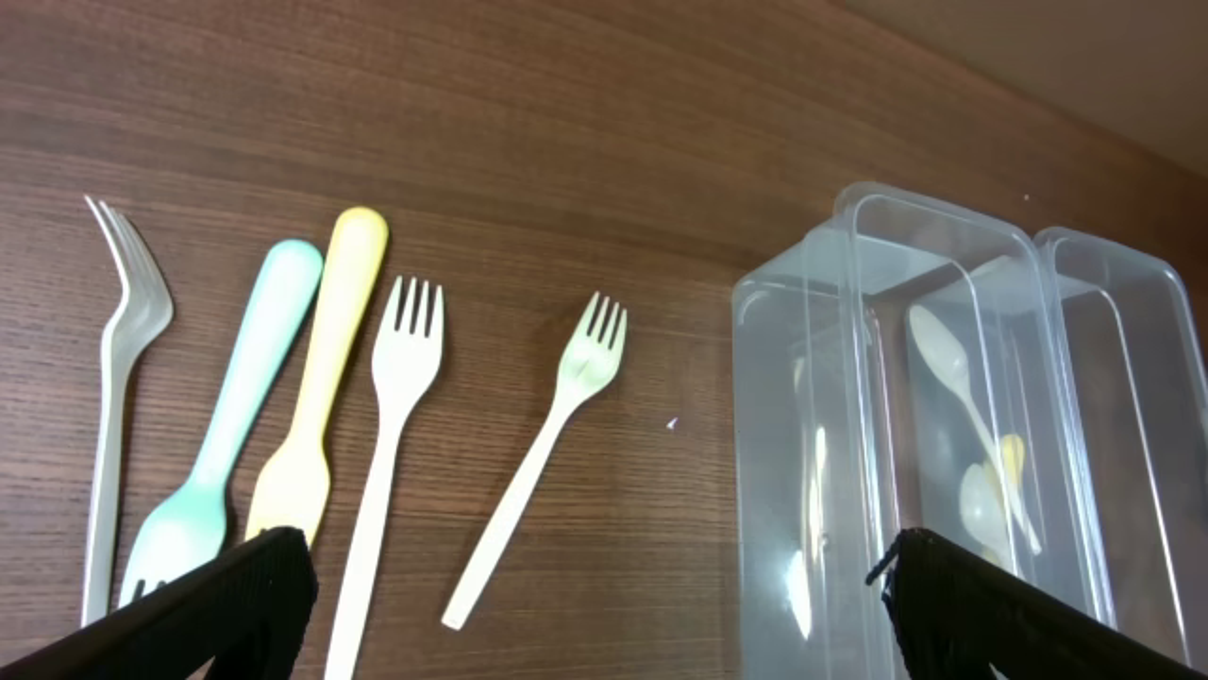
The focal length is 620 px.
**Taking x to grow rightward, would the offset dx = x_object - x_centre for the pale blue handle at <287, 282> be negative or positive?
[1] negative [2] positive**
1

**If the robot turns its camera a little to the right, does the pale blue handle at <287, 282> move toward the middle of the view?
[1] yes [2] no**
2

